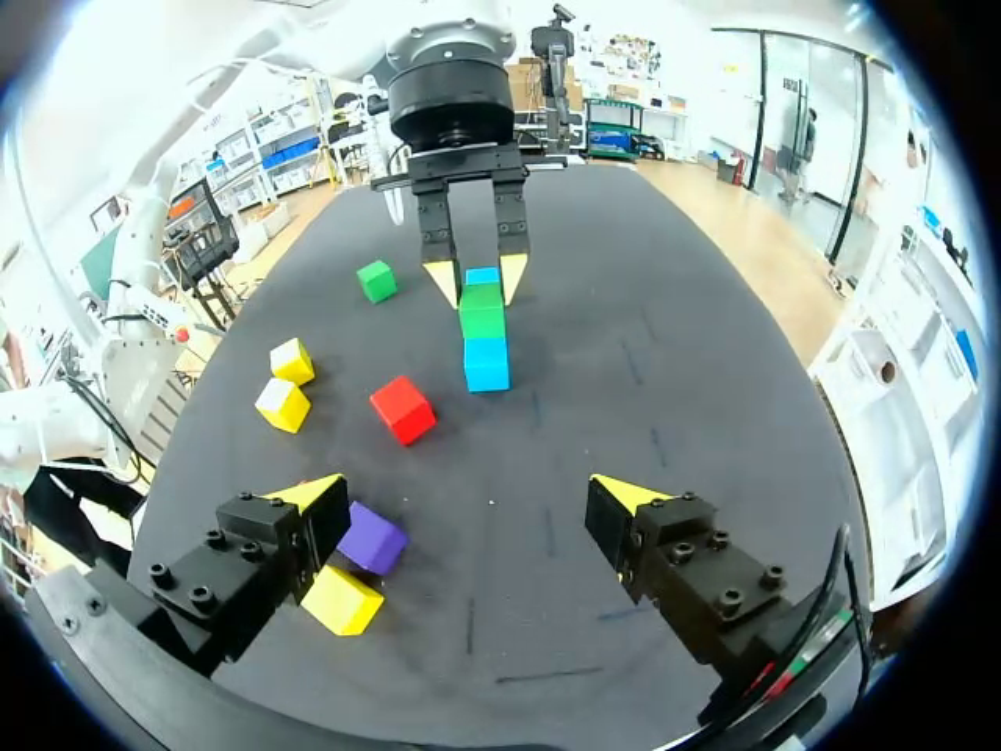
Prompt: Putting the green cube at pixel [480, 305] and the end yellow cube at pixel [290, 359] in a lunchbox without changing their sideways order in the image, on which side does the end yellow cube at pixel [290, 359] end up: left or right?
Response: Left.

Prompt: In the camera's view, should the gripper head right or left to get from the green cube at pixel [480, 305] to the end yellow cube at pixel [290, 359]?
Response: Left.

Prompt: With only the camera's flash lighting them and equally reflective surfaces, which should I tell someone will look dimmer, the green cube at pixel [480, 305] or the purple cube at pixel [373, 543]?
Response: The green cube.

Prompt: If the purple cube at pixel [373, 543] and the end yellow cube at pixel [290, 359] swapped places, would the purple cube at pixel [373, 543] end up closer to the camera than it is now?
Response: No.

